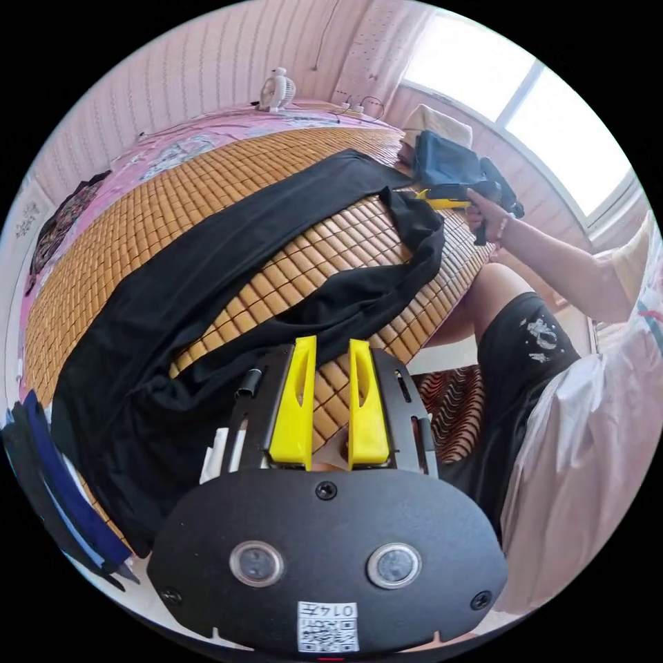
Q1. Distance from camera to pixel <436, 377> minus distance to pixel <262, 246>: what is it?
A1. Pixel <436, 377> sits 191 millimeters further back.

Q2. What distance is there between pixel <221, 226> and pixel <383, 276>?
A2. Looks like 356 millimeters.

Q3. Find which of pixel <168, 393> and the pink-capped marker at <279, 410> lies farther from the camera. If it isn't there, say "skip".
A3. skip

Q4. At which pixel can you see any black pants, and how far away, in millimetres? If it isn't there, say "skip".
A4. <228, 255>, 310 millimeters

